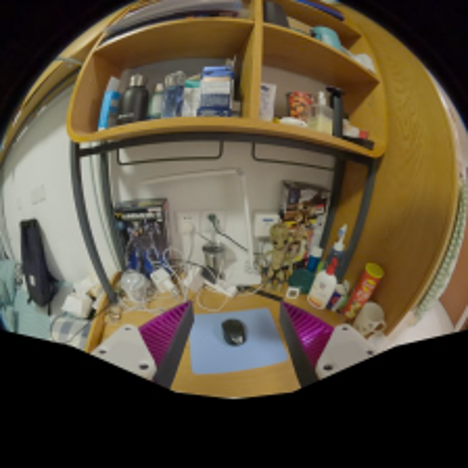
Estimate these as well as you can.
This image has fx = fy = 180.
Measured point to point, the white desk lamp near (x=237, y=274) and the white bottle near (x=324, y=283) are 13 inches apart.
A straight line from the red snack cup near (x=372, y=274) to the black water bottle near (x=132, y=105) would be 29 inches long.
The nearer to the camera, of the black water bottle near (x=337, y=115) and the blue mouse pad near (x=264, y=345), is the black water bottle.
